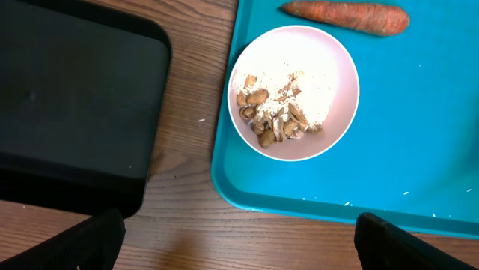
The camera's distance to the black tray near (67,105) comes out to 0.243 meters.
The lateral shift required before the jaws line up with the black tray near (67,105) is 0.174 meters to the left.
